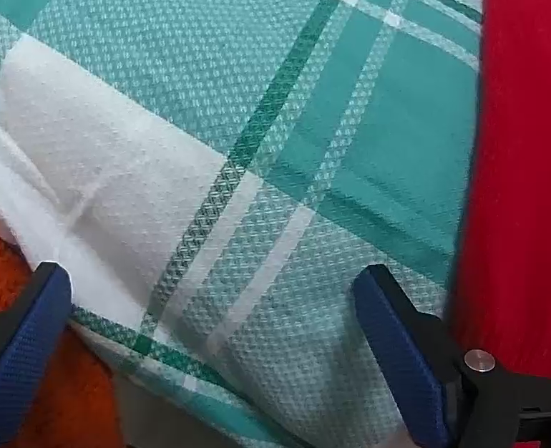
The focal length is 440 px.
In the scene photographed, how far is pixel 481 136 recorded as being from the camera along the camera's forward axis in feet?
0.418

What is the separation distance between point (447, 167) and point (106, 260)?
4.16 inches

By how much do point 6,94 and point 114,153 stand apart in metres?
0.042

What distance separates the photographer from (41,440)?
0.105 m

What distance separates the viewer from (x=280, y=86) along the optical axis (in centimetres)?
12.0

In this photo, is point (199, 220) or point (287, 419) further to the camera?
point (287, 419)

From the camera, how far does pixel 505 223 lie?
0.400 ft

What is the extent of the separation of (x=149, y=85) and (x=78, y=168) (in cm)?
3.2

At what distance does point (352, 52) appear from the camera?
0.418 ft

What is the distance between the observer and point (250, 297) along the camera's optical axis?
0.120 meters

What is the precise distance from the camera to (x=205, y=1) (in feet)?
0.409

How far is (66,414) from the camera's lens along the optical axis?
12.1cm

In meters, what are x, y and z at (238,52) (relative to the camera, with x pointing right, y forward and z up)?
(-0.010, 0.121, 0.049)

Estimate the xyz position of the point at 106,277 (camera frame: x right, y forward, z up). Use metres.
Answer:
(-0.052, 0.131, -0.018)

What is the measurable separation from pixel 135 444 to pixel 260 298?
0.520m

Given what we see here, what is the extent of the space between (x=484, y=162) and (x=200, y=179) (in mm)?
86

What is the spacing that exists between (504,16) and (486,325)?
0.112 meters

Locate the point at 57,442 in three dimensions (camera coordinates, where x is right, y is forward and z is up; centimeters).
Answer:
(-6.3, 11.2, -7.0)

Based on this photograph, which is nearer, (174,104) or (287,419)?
(174,104)

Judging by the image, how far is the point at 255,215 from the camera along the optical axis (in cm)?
11.6
